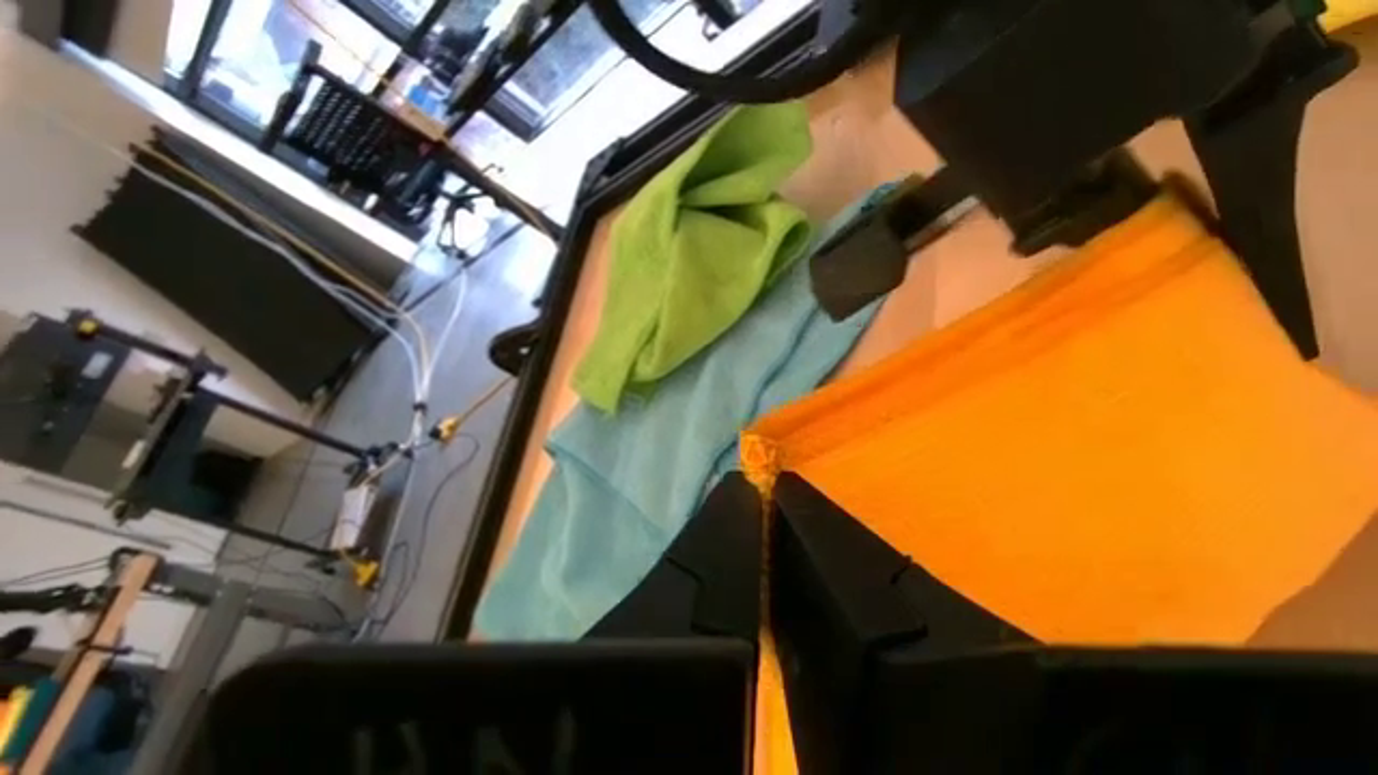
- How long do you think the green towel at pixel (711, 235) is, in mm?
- around 232 millimetres
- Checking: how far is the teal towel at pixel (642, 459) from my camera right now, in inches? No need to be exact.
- around 18 inches
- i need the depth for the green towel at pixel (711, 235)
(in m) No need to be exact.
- around 0.45 metres
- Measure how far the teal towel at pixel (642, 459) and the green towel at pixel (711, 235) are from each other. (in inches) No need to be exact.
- around 6 inches
